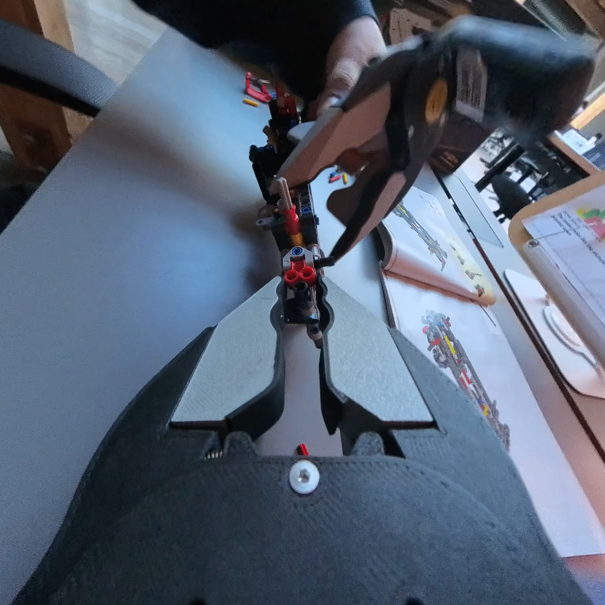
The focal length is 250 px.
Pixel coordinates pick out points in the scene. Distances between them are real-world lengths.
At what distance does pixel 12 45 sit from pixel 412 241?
0.480 meters

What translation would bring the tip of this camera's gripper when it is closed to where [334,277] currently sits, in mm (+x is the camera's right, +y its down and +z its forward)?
(34, -12, 116)

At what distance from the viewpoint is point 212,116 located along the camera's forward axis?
0.332 meters

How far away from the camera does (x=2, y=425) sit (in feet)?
0.390

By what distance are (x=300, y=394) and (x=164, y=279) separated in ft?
0.435

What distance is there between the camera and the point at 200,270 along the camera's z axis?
0.206m

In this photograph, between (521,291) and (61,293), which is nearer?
(61,293)

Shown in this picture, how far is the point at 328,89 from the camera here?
0.193m

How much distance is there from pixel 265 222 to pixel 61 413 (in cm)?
14.9

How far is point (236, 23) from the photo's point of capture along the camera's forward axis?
0.735ft

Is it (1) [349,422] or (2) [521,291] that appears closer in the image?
(1) [349,422]

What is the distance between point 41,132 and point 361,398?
1265 mm

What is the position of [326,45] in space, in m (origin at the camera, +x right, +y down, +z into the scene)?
(0.021, -0.223, 0.220)

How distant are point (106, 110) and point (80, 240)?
6.81 inches

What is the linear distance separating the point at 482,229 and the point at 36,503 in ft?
2.303

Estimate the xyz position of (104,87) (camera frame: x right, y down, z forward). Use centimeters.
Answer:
(-22.5, -24.4, 28.9)

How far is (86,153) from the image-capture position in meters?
0.218

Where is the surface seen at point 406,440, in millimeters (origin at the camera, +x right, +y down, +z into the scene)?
(25, 33, 60)

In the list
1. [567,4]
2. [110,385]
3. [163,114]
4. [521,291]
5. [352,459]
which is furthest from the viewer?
[567,4]

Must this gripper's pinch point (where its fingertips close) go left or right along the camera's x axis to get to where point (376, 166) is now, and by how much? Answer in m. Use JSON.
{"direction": "right", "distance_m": 0.066}

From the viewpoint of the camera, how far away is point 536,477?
0.765 feet

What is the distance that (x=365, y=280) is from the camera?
288 millimetres

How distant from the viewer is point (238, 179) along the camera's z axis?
287 mm

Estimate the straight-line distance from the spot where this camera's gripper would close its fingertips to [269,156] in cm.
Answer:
11.2

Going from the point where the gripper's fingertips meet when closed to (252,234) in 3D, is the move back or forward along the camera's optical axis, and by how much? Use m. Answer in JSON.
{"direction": "forward", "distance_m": 0.100}

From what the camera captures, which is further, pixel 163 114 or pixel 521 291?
pixel 521 291

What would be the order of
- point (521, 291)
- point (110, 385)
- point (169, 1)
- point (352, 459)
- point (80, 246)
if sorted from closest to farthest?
1. point (352, 459)
2. point (110, 385)
3. point (80, 246)
4. point (169, 1)
5. point (521, 291)
